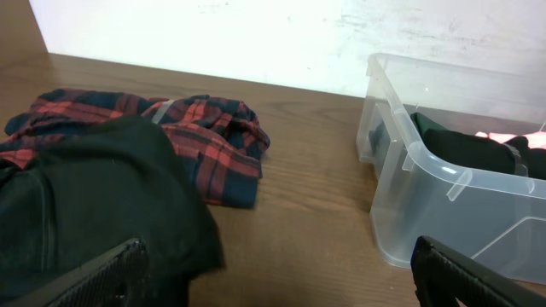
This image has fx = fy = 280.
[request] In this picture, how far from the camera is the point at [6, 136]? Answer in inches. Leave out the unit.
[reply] 14.4
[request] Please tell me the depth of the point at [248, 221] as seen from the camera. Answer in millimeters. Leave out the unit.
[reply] 301
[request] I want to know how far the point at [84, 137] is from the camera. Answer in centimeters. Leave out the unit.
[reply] 26.8
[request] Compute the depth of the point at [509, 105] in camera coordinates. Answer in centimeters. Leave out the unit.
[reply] 41.8
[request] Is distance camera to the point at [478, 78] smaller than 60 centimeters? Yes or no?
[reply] Yes
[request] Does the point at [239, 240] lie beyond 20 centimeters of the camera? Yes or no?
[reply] Yes
